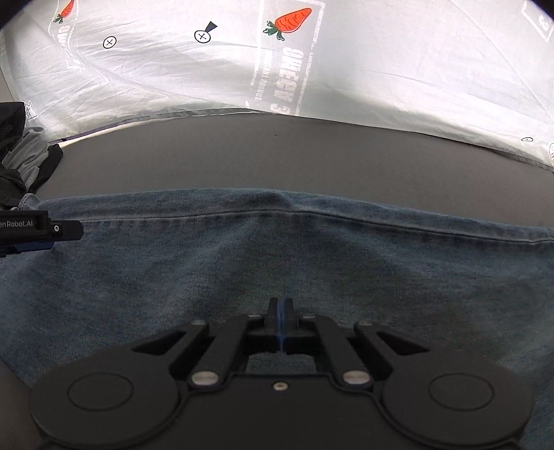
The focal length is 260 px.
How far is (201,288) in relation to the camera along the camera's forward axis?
15.7 centimetres

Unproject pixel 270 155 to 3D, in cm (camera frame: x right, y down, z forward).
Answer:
(-1.6, -10.3, 30.2)

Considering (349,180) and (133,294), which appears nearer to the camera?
(133,294)

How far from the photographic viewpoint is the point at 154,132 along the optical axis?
0.377 metres

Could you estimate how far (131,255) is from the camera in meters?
0.202

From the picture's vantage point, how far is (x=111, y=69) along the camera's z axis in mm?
320

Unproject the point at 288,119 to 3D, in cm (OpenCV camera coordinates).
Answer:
(0.8, -18.7, 36.7)

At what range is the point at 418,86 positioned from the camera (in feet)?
0.944

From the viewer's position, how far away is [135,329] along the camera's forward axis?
0.513 ft

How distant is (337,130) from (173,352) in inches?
13.98

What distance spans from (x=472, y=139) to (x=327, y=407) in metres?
0.474

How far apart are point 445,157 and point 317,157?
0.640 ft

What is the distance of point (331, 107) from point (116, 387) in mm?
399

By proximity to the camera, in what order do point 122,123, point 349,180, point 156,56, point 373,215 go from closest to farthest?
point 373,215, point 349,180, point 156,56, point 122,123

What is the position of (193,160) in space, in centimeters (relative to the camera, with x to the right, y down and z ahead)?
(-11.5, -10.2, 30.6)

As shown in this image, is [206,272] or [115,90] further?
[115,90]

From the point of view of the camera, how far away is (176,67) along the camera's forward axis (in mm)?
325

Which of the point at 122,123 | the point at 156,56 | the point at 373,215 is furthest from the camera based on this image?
the point at 122,123

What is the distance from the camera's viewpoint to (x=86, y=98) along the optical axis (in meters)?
0.375

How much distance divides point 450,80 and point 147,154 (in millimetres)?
459

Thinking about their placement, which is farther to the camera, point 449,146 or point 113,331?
point 449,146

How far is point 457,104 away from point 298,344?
41.5 cm

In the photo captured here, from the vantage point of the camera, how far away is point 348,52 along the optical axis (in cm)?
26.9
